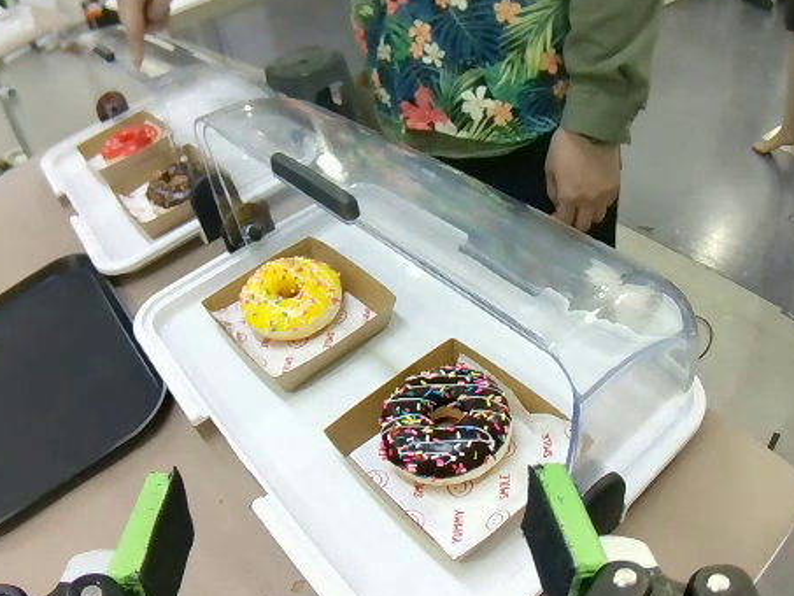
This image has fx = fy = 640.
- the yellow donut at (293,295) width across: 93 millimetres
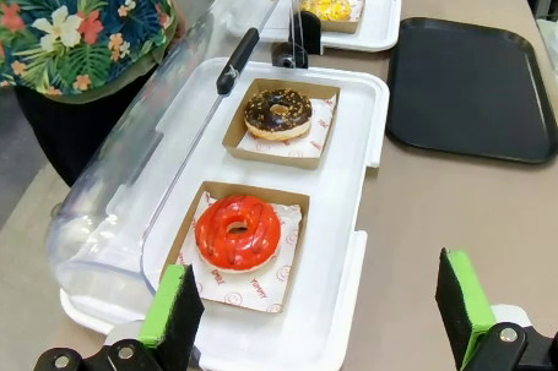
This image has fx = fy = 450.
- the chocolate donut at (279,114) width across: 91 millimetres
